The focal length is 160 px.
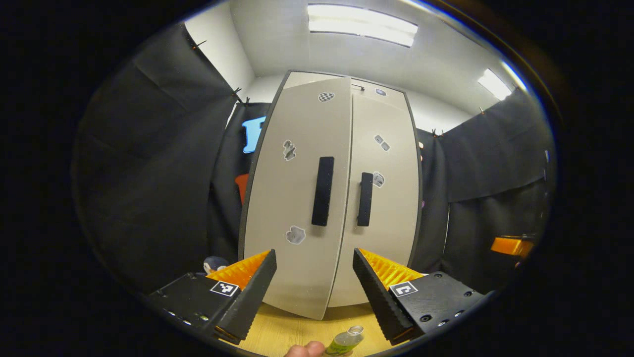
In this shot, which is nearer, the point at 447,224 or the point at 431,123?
the point at 447,224

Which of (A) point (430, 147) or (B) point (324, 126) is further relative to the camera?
(A) point (430, 147)

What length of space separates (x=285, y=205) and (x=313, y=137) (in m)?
0.208

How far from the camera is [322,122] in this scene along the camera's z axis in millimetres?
418

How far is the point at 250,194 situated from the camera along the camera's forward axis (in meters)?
0.389

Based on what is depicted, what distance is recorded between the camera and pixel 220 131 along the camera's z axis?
94.4 centimetres

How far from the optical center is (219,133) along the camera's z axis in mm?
934

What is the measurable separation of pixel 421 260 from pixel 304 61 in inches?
115.76

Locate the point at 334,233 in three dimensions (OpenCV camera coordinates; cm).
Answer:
(3.3, 13.6, 35.1)

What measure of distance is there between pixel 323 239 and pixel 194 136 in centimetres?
92.1

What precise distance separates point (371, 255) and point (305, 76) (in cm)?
67.6

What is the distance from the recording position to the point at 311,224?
35.8 centimetres

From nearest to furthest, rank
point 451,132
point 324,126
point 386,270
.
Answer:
point 386,270, point 324,126, point 451,132

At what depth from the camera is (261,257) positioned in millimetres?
125

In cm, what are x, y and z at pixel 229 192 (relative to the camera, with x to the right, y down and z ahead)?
(-61.5, 8.2, 95.6)

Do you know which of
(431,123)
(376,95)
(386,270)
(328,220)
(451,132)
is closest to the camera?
(386,270)

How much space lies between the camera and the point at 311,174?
38.4 centimetres

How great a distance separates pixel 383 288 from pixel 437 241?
1478 millimetres

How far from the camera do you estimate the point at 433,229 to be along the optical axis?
1034 millimetres

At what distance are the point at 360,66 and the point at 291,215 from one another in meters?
2.360

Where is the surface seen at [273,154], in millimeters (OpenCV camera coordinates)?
(-123, -79, 407)

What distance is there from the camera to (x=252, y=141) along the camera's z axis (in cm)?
105.4

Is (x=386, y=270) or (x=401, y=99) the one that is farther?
(x=401, y=99)
